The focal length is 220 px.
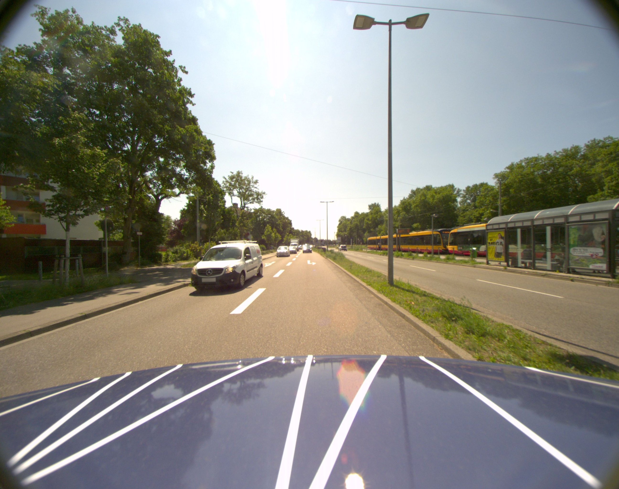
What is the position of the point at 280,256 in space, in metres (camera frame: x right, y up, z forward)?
(-4.42, -1.40, 31.55)

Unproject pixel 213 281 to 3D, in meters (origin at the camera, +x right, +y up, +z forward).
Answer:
(-3.27, -1.16, 7.33)

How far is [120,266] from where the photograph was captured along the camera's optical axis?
16060 mm

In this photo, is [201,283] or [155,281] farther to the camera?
[155,281]

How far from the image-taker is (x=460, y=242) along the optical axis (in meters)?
24.4

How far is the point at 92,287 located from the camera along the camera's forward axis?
8.14 m

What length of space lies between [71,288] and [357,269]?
12804 mm

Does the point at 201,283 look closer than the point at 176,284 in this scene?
Yes

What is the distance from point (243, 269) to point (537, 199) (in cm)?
7368

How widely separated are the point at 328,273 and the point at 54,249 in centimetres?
1832

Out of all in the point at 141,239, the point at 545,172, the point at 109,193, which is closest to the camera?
the point at 109,193

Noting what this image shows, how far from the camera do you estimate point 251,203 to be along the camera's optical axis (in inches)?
1602

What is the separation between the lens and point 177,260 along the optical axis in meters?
23.6

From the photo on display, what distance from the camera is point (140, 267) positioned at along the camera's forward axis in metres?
16.3

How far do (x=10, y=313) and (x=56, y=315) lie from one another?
1.44 m

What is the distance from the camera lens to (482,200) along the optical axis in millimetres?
62674

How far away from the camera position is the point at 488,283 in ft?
29.3

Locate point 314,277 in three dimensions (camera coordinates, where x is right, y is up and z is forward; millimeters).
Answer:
(182, -1527, 10998)

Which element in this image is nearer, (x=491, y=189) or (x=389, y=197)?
(x=389, y=197)

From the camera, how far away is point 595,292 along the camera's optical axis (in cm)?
726

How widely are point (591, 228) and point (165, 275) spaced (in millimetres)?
20203

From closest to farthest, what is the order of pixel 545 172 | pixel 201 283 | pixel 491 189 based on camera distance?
1. pixel 201 283
2. pixel 545 172
3. pixel 491 189

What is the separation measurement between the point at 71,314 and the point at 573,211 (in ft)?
59.0
